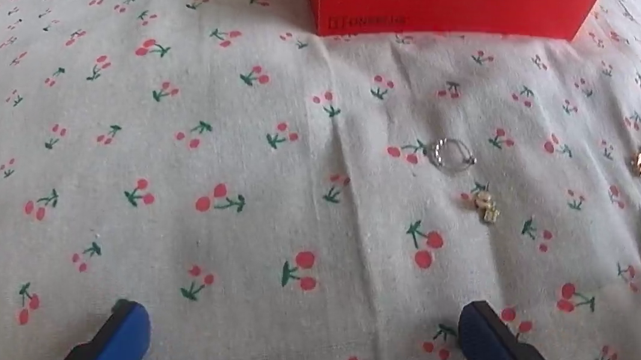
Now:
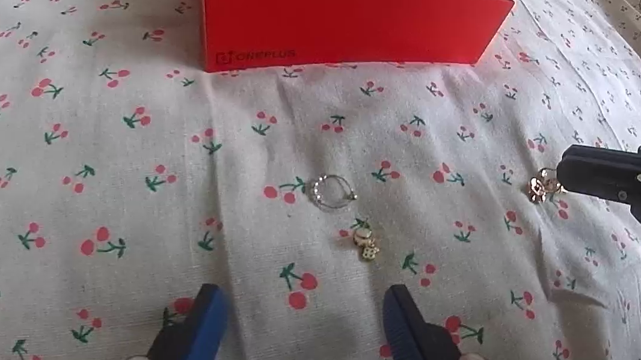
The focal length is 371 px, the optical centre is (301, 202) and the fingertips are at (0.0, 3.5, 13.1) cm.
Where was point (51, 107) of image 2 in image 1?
[159, 66]
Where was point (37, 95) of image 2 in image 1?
[142, 54]
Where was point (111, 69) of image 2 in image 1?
[221, 30]
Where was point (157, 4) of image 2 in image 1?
out of view
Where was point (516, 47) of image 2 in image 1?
[606, 26]
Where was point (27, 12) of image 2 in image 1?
out of view
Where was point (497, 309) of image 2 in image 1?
[606, 278]
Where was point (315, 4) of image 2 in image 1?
out of view
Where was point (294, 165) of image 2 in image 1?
[414, 129]
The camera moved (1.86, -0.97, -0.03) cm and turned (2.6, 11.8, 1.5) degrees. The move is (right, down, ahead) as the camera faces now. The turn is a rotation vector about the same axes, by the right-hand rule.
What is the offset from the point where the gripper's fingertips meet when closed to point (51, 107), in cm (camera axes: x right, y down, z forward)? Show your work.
In image 1: (159, 66)
Lens distortion: too large to triangulate
Depth ~ 14.2 cm
Right of the camera ~ -11.8 cm
Down from the camera ~ -4.5 cm
Offset = (right, down, depth) - fingertips = (-11.8, -4.5, 14.2) - (0.0, 3.5, 13.1) = (-11.8, -8.0, 1.1) cm
Would closing now pinch that exact spot? no
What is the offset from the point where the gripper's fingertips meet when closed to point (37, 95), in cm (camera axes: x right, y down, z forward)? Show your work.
In image 1: (142, 54)
Lens distortion: too large to triangulate
Depth ~ 14.3 cm
Right of the camera ~ -13.0 cm
Down from the camera ~ -5.3 cm
Offset = (right, down, depth) - fingertips = (-13.0, -5.3, 14.3) - (0.0, 3.5, 13.1) = (-13.0, -8.8, 1.2) cm
Would closing now pinch that exact spot? no
